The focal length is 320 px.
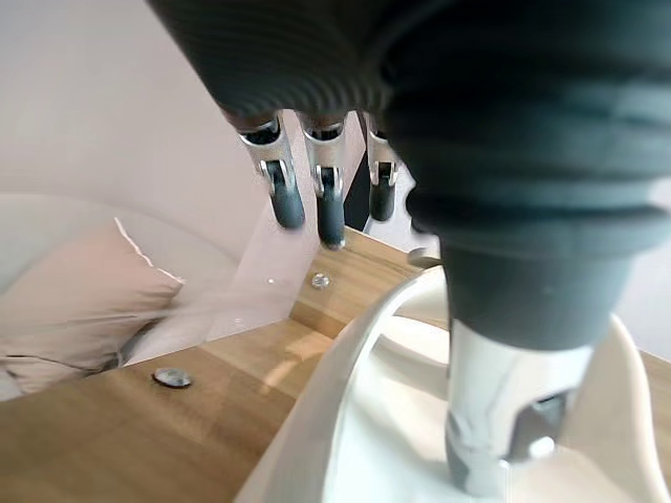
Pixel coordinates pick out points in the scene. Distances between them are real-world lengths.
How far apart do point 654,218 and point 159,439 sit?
118 mm

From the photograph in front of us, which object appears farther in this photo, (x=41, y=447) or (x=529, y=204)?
(x=41, y=447)

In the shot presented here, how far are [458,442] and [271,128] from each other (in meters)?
0.103

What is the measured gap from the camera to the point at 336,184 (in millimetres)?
159

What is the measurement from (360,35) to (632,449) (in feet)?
0.531

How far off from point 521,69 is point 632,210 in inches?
1.16

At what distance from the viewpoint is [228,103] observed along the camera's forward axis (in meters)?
0.063

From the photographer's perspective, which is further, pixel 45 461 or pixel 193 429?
pixel 193 429

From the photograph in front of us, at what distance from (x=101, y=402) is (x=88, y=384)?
1.2 centimetres

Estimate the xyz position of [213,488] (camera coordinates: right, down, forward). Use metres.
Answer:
(-0.031, 0.054, 0.074)

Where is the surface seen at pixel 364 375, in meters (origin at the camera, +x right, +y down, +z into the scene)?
(0.008, 0.043, 0.119)

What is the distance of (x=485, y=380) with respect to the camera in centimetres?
6.5

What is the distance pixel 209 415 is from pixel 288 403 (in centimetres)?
3.1

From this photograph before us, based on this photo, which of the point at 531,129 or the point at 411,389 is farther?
the point at 411,389

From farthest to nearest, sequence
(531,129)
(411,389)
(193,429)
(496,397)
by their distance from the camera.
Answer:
(411,389) > (193,429) > (496,397) > (531,129)

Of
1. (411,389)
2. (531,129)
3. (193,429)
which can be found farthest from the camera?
(411,389)

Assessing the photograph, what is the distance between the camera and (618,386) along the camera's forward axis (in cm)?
12.8

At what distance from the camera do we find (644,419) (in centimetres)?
12.1

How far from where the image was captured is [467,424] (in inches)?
2.92

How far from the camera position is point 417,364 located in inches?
5.08

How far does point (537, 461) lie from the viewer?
0.395 feet

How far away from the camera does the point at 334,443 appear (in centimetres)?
6.8

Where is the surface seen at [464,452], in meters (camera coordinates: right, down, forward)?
(0.030, 0.048, 0.079)
